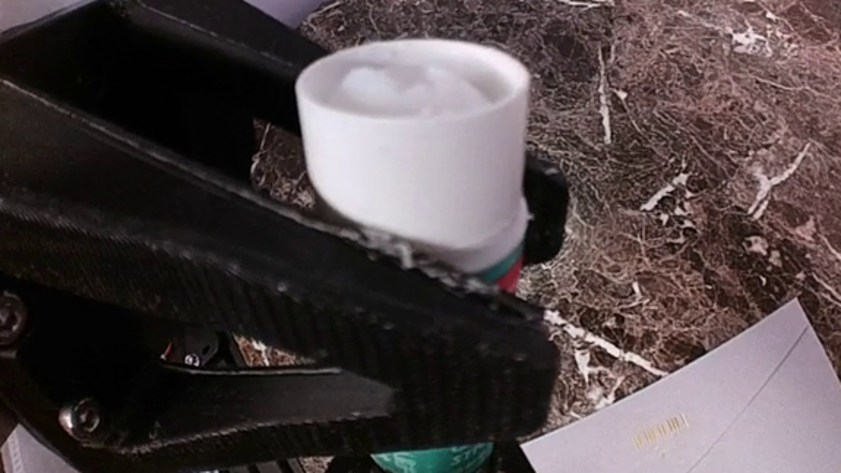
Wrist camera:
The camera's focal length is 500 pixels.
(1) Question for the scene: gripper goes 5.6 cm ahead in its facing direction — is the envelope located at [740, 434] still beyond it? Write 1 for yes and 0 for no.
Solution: 1
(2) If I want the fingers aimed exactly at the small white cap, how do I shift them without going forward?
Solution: Left: 0.1 cm and up: 7.2 cm
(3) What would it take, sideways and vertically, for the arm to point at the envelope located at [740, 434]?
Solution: Right: 17.6 cm and down: 13.2 cm
